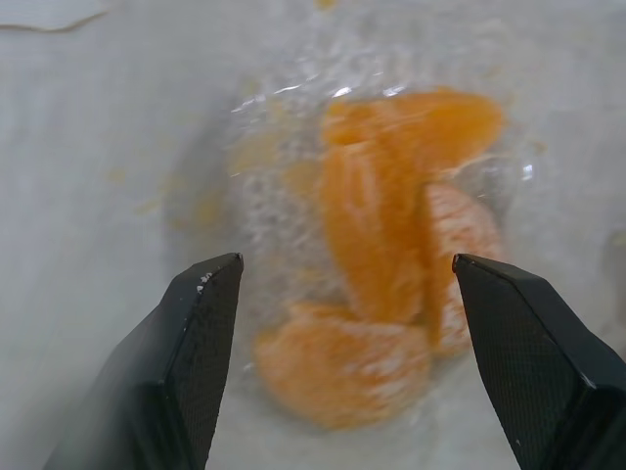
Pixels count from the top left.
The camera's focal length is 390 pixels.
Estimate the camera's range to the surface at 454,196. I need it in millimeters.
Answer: 136
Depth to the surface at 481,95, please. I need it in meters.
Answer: 0.167
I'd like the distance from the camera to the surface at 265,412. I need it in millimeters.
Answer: 139
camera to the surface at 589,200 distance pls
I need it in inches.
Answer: 6.2
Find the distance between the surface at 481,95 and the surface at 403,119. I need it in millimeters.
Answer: 55
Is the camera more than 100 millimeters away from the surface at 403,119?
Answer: Yes
